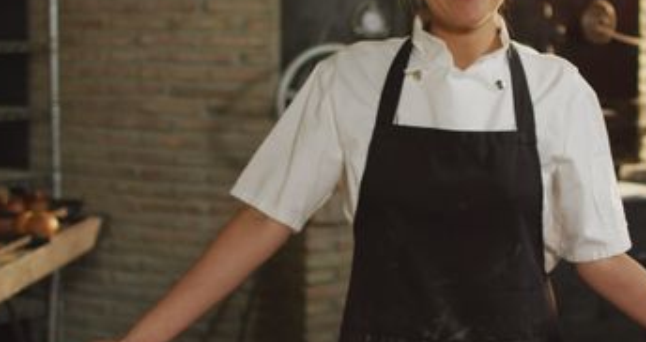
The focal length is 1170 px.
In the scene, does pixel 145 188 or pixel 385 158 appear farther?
pixel 145 188

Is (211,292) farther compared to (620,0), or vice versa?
(620,0)

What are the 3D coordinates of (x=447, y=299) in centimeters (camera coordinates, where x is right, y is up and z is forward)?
(23, -24, 219)

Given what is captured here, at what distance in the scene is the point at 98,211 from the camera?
6.26m

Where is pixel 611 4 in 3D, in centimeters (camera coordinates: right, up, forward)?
(168, 97, 669)

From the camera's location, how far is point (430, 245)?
2205 millimetres

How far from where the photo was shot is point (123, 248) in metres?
6.17

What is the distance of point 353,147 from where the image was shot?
2.23 metres

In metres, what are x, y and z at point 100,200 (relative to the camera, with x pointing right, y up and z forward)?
(-1.16, -0.15, 6.25)

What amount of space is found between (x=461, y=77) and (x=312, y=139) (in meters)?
0.31

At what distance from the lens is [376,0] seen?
19.1 ft

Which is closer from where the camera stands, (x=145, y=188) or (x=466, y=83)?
(x=466, y=83)

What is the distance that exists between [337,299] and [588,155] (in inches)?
146

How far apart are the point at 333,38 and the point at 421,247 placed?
3.73 metres

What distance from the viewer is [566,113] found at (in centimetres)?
219

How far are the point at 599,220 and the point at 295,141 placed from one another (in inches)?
23.2

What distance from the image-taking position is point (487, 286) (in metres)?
2.18

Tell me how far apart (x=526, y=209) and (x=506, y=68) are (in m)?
0.27

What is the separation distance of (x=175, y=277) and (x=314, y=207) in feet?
12.8

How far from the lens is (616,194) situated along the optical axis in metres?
2.16

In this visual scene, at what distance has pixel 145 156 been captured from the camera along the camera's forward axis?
607cm
